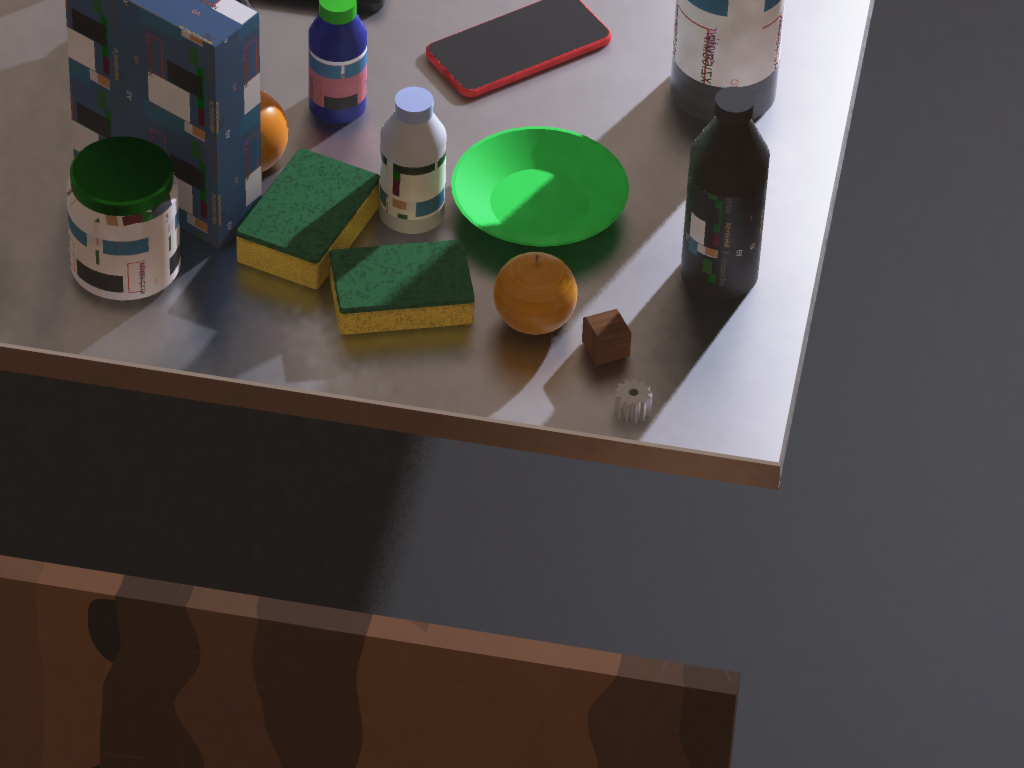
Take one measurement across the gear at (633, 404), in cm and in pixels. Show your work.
Actual span: about 3.0 cm
Opposite edges: (633, 381), (633, 420)
Span in pixels = 420 - 381 = 39 px
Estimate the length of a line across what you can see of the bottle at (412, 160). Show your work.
Actual span: about 5.1 cm
Opposite edges: (380, 160), (445, 160)
Span in pixels = 445 - 380 = 65 px
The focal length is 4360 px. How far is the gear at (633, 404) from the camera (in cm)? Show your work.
Distance = focal length * actual span / span in pixels = 4360 * 3.0 / 39 = 335.4 cm
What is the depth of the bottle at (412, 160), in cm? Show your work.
Distance = focal length * actual span / span in pixels = 4360 * 5.1 / 65 = 342.1 cm
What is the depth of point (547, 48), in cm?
361.3
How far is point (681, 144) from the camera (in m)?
3.546
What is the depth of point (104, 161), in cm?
335.4
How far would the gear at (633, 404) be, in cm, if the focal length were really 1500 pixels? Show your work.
Distance = focal length * actual span / span in pixels = 1500 * 3.0 / 39 = 115.4 cm
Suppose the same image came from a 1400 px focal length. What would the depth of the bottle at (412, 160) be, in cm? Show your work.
Distance = focal length * actual span / span in pixels = 1400 * 5.1 / 65 = 109.8 cm
